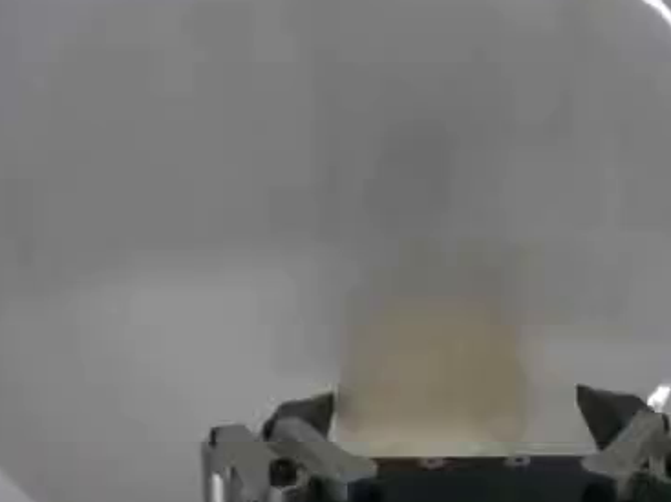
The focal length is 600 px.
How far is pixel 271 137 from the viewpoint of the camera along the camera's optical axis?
0.762 feet

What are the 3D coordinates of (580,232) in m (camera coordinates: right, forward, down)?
(0.107, 0.249, -0.008)

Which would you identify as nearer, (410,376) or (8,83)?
(8,83)

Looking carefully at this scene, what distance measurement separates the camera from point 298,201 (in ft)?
0.771

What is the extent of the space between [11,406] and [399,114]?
0.176 m

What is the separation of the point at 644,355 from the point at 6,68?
0.275m

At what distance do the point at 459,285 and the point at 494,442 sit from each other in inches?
2.74

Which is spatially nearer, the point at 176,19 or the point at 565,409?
the point at 176,19

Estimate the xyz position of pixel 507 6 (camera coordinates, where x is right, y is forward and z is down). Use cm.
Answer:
(7.0, 23.7, -10.0)

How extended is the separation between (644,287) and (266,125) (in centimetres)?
17.9

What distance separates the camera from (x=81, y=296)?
226 millimetres

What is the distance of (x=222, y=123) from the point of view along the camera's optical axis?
22.9 centimetres

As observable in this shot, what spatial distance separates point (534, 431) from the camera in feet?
0.819

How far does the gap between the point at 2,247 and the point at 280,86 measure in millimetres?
110

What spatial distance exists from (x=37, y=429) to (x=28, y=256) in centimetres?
6.0

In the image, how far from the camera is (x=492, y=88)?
241mm

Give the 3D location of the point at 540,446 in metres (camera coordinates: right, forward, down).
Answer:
(0.090, 0.250, 0.086)

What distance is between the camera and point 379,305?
242 mm

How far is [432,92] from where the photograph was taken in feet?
0.782

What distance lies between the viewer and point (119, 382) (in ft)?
0.749
